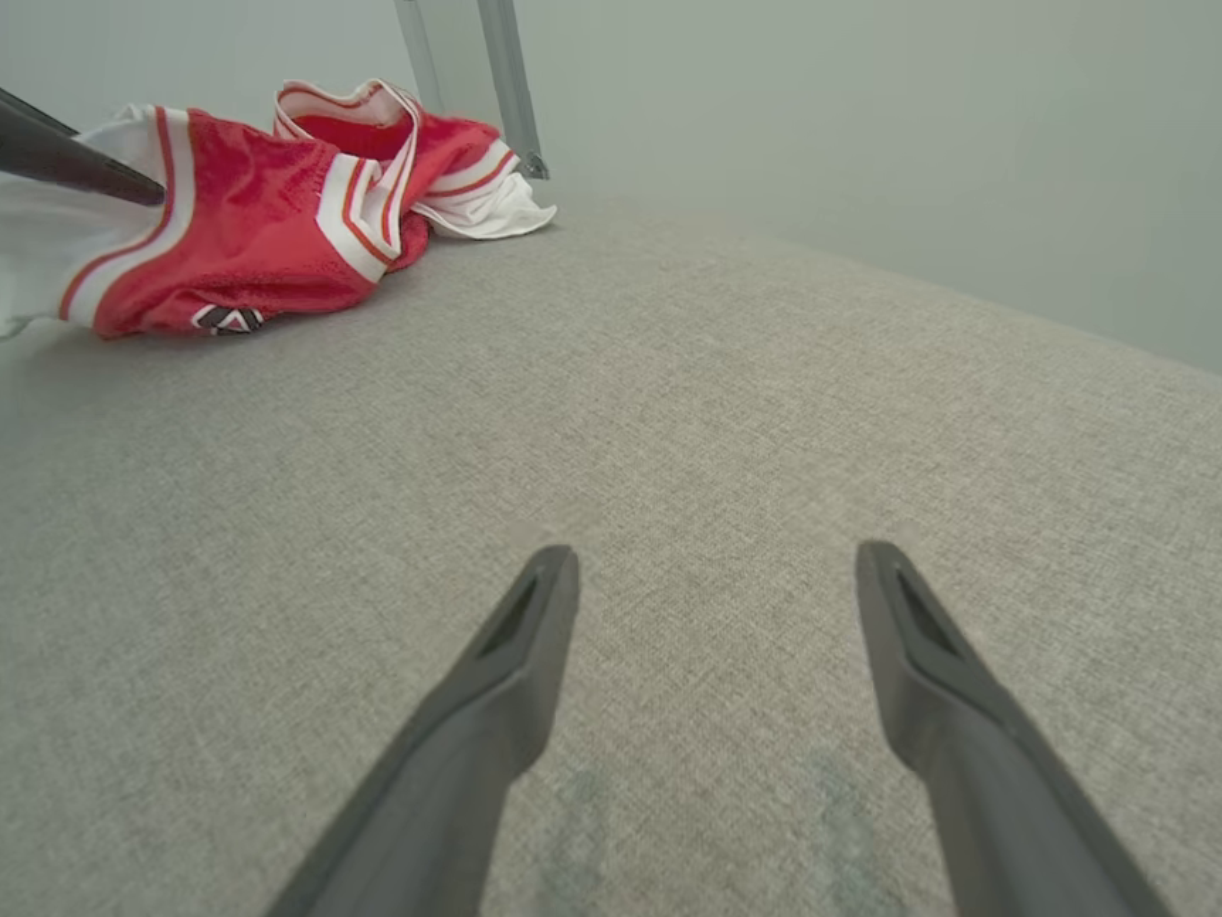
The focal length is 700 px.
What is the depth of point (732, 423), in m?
0.23
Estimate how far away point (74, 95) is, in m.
0.58
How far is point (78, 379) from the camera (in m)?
0.30
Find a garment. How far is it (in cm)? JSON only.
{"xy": [298, 210], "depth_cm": 31.5}
